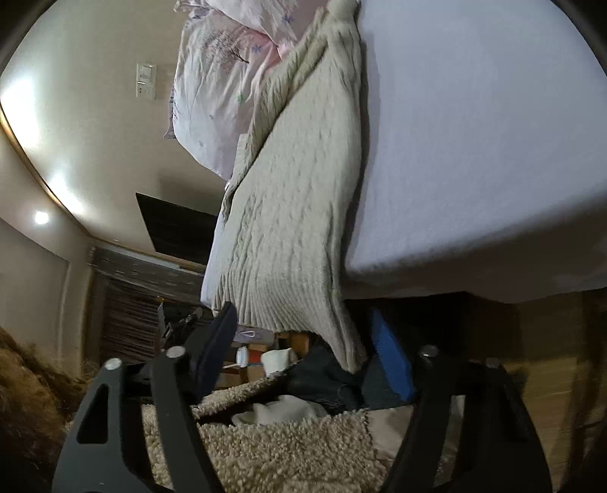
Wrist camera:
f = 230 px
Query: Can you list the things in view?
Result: In view are a bed with a pale sheet, floral pillows, a cream knitted garment, a wall switch, a dark panel on the wall, fluffy beige fabric, something blue, a wooden floor and black gripper fingers.
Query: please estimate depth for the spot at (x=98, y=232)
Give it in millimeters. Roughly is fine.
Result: 1923
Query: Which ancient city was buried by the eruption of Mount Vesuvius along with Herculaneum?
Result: Pompeii was buried along with Herculaneum in AD 79.
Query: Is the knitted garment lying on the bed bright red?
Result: No, the knitted garment is cream or beige.
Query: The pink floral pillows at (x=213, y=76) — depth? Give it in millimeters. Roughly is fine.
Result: 410
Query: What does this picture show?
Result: It shows a bedroom seen from a gripper camera, with a cable-knit garment draped over the edge of a bed and a cluttered area with fluffy fabric below it.
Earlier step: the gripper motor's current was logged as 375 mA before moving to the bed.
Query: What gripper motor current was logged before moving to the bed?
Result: 375 mA
